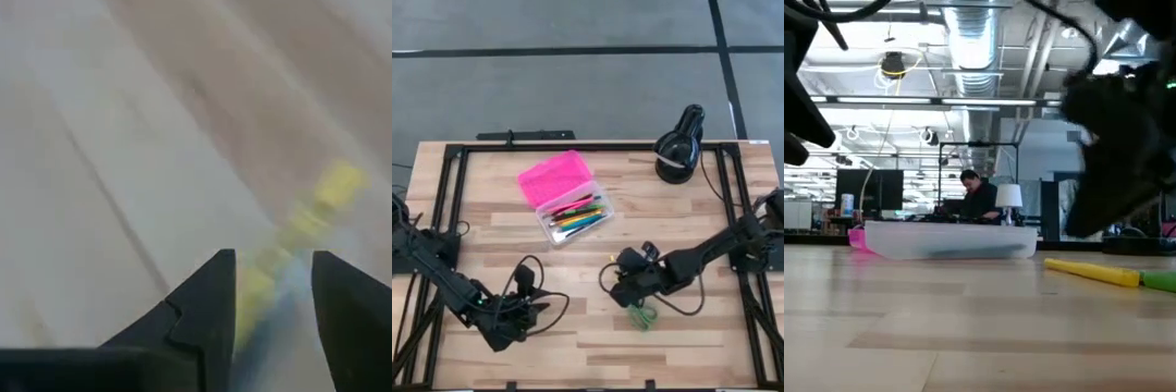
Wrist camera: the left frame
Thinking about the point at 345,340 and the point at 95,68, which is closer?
the point at 345,340

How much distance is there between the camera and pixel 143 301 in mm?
145

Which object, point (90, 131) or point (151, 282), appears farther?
point (90, 131)

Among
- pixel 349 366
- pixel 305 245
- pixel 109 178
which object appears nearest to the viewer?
pixel 349 366

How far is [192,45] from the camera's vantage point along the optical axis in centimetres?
17.7

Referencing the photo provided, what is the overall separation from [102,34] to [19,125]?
0.054 m

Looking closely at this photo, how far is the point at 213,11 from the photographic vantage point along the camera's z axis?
0.181m

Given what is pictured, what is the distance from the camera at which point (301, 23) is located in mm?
172

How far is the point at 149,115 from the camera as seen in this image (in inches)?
6.65

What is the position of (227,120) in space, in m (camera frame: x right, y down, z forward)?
(0.013, -0.030, 0.163)

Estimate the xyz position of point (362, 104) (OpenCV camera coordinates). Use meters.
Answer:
(0.066, -0.037, 0.156)

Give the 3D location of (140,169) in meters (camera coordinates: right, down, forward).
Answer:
(-0.021, -0.010, 0.162)

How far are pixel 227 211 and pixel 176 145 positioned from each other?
3.4 cm

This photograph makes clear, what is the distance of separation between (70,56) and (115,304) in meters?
0.110

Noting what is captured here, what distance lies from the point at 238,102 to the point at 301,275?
0.073 m

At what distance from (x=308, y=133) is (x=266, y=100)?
22mm

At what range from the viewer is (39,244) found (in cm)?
15.8

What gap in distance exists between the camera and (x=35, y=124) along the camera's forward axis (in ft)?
0.577

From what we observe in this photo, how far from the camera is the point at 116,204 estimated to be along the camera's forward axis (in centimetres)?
15.9

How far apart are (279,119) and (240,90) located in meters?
0.021

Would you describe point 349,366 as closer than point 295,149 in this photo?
Yes

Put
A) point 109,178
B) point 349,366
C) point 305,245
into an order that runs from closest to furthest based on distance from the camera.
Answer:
point 349,366
point 305,245
point 109,178

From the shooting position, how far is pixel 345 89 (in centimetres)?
15.9
